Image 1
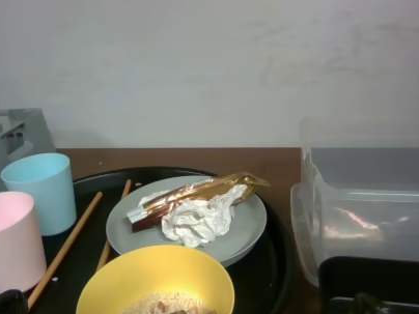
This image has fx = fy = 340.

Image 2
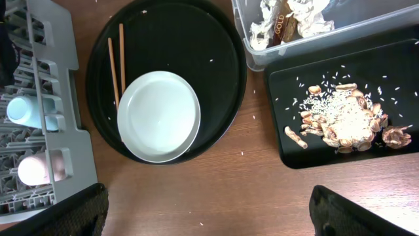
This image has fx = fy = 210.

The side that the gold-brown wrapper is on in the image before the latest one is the left.
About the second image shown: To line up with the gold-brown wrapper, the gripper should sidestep right.
